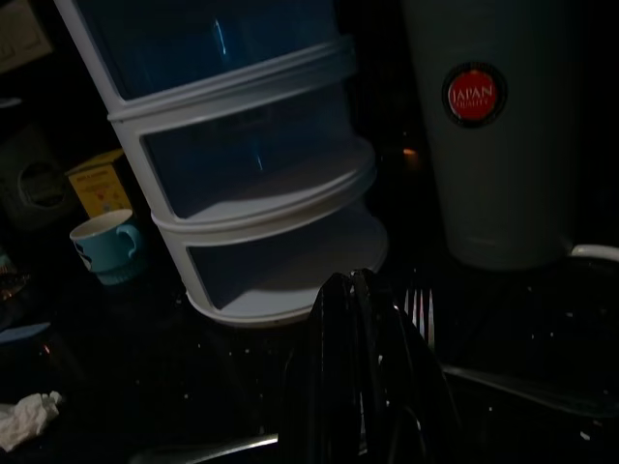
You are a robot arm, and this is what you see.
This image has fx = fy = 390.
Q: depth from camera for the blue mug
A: 48.9 centimeters
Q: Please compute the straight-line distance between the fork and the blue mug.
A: 39.0 centimeters
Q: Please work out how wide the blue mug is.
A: 8.4 centimeters
